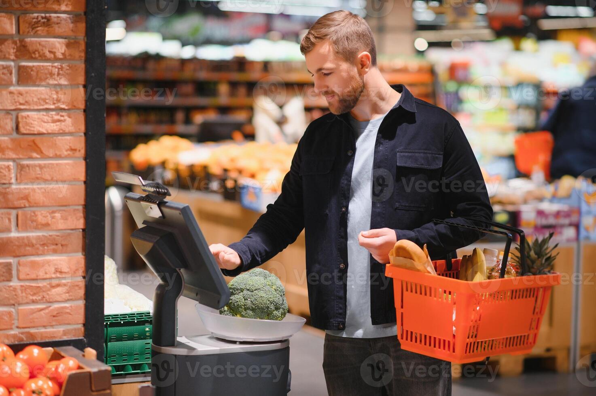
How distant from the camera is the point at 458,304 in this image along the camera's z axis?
1728mm

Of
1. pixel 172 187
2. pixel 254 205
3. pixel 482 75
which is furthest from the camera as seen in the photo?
pixel 482 75

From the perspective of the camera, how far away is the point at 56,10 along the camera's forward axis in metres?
2.05

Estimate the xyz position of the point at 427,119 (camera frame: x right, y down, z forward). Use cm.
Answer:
(40, -24, 213)

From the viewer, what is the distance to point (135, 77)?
10688mm

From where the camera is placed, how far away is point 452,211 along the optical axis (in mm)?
2135

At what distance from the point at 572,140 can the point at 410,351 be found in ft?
17.4

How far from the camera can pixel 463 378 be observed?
4.42 metres

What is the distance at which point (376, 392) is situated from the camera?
2.20 meters

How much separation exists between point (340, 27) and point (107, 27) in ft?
31.3

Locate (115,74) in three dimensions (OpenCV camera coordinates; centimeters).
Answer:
(-279, -189, 1061)

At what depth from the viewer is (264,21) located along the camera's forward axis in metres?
11.2

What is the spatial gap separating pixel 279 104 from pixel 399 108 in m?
9.30

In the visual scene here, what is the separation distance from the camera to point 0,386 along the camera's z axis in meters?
1.69

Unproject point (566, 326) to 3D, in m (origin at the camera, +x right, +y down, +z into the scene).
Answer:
(1.79, 0.86, 4.62)

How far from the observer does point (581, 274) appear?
184 inches

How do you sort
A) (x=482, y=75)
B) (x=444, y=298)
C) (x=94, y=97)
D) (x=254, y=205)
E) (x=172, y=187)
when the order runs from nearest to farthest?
(x=444, y=298), (x=94, y=97), (x=254, y=205), (x=172, y=187), (x=482, y=75)

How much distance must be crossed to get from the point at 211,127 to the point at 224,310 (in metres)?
6.91

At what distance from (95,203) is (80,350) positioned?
1.48ft

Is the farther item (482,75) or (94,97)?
(482,75)

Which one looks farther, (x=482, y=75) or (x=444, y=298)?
(x=482, y=75)

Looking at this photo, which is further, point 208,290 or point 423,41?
point 423,41

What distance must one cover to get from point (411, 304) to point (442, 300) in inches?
4.6
